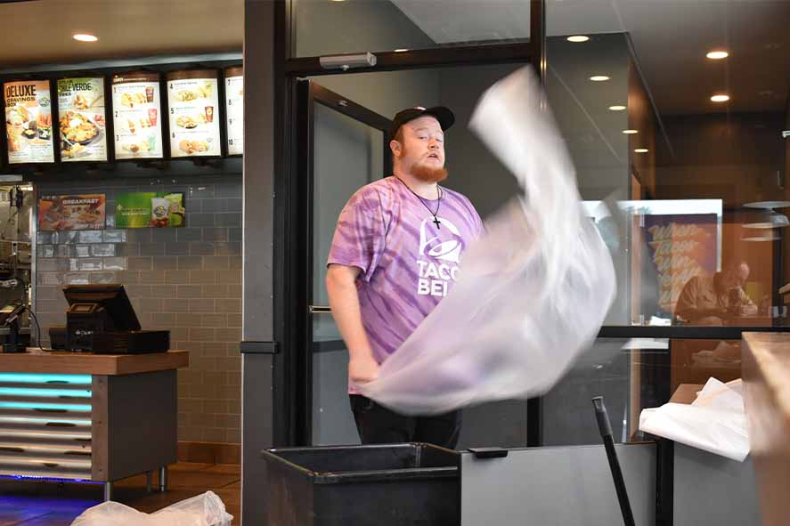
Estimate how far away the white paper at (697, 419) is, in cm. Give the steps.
Opposite edges: (638, 424), (748, 423)
True size ≈ 19.8 cm
Apparent size = √((748 − 638)² + (424 − 423)²) = 110 px
Focal length ≈ 900 px
Distance from the camera = focal length × true size / apparent size = 900 × 19.8 / 110 = 162.0 cm
